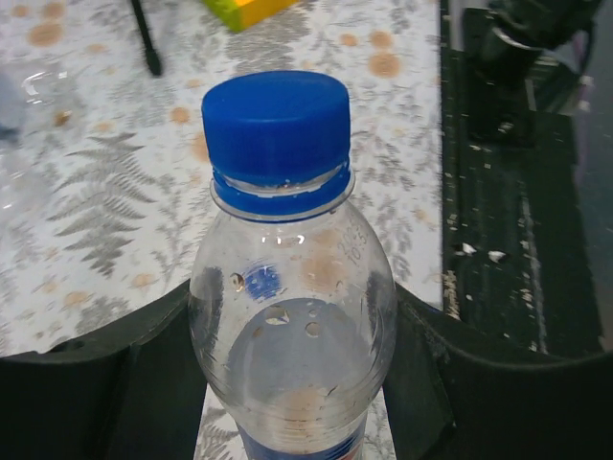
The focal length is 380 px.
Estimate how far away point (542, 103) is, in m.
0.423
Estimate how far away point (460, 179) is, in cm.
38.7
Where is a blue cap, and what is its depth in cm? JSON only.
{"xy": [278, 126], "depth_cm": 6.5}
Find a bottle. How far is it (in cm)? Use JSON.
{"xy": [292, 294], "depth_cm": 8.5}
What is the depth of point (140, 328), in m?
0.088
